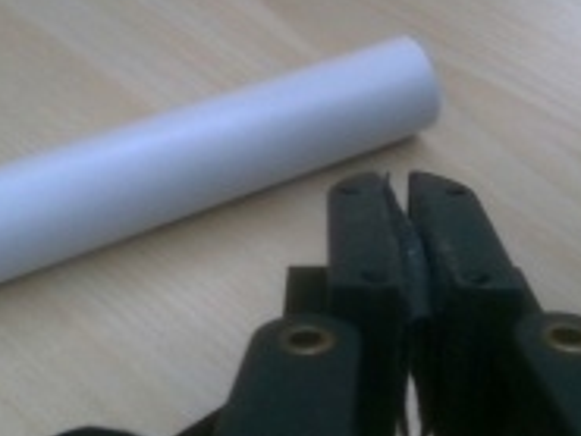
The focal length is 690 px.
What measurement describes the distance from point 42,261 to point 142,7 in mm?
94

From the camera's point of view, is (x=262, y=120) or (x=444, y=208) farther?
(x=262, y=120)

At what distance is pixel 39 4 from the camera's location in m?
0.214

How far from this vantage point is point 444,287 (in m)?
0.078

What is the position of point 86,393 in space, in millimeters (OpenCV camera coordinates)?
(-43, 37, 149)

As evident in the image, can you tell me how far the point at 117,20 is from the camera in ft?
0.691

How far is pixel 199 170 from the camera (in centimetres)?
16.0

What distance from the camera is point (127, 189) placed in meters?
0.156

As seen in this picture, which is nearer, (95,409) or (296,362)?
(296,362)

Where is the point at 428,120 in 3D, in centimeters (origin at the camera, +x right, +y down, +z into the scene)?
(3.6, -2.6, 17.7)

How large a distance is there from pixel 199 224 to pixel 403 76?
6.3cm

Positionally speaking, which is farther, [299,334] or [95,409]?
[95,409]

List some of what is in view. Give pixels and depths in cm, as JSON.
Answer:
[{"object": "white electric toothbrush", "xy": [92, 189], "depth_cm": 15.4}]

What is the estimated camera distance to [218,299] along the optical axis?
0.161 metres

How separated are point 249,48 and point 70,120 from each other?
56mm

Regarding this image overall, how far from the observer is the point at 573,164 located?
184mm

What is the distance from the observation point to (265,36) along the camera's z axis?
0.208 metres

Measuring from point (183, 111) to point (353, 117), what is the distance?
0.041m
